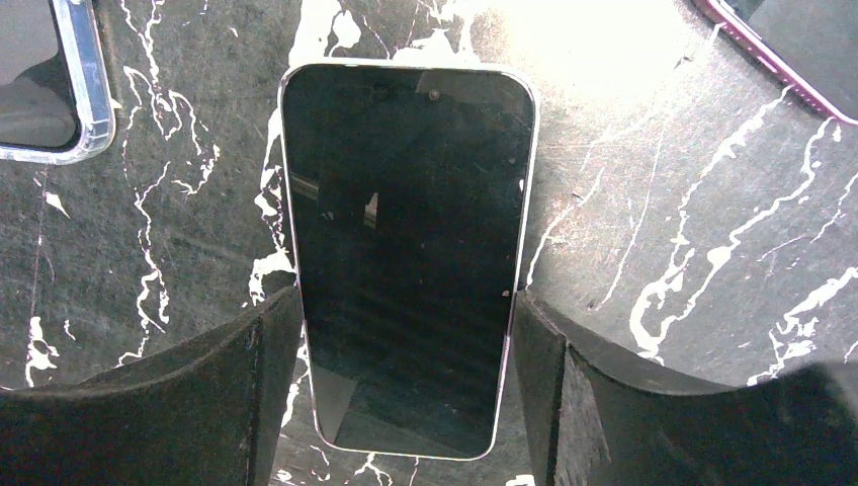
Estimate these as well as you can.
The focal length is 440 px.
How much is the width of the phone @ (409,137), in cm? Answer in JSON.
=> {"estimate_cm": 7.1}
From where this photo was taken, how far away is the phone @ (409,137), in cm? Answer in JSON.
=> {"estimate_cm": 12.1}
